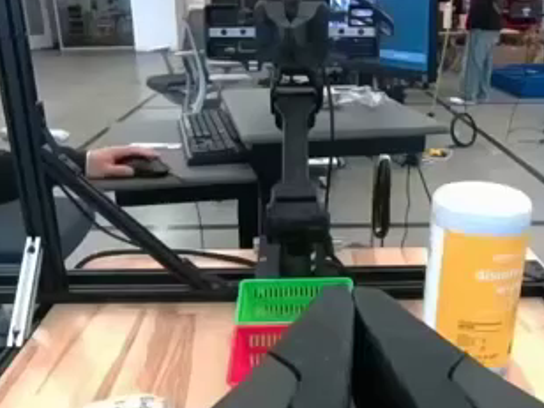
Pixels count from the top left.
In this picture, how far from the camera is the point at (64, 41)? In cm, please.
528
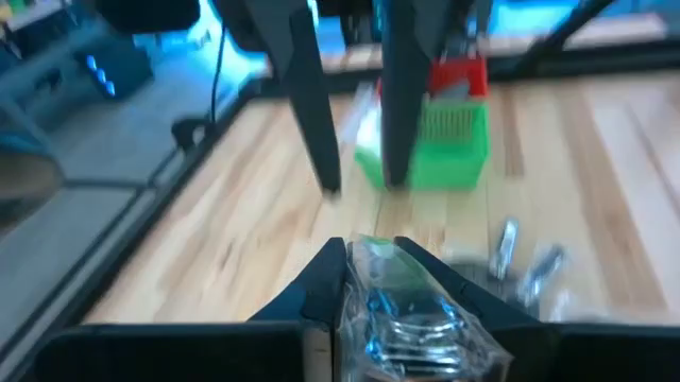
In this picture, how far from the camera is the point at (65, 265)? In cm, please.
177
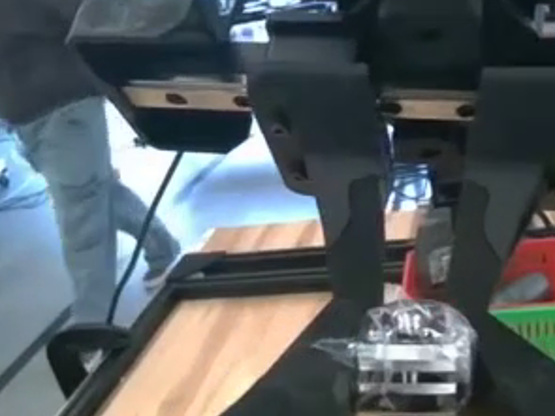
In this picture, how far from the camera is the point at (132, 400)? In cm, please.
60
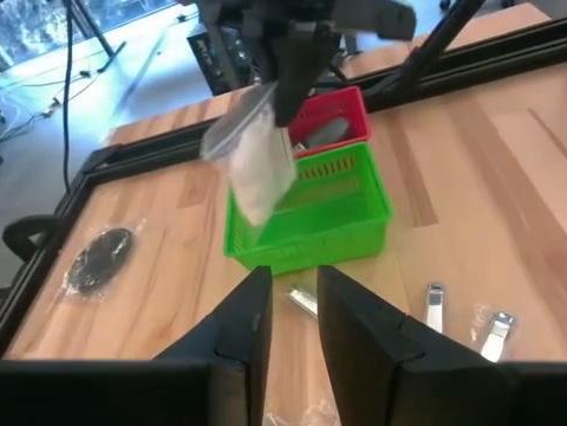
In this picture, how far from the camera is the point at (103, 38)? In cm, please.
407
